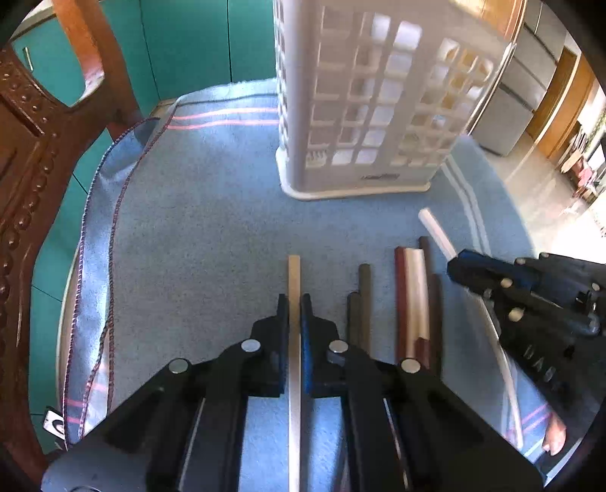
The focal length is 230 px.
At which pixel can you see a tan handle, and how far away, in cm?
(294,273), 13.5 cm

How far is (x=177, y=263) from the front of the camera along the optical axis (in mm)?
131

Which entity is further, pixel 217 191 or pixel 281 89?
pixel 217 191

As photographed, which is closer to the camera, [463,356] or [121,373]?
[121,373]

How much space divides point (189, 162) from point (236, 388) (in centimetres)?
16.9

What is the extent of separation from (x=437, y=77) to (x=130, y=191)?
0.215 meters

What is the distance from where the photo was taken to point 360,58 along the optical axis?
0.257ft

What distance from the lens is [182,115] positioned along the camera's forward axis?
0.624ft

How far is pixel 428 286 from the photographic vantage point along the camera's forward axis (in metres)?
0.134

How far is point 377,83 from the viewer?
0.090 meters

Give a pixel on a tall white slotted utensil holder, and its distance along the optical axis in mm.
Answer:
(364,114), 109 mm

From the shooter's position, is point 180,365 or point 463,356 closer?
point 180,365

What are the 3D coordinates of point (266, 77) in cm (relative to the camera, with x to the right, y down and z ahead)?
(-13.2, -83.3, 94.2)

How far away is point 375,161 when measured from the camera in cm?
14.5

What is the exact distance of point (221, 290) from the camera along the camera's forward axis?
129mm

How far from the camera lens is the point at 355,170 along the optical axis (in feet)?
0.497

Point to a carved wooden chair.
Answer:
(34, 159)

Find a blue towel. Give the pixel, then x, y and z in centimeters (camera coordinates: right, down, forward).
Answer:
(197, 235), at (-6.2, -0.5, 14.2)

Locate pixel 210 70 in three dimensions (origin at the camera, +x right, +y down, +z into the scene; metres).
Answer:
(-0.407, -0.853, 0.859)

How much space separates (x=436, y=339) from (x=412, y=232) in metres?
0.079

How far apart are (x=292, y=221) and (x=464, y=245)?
0.142 m
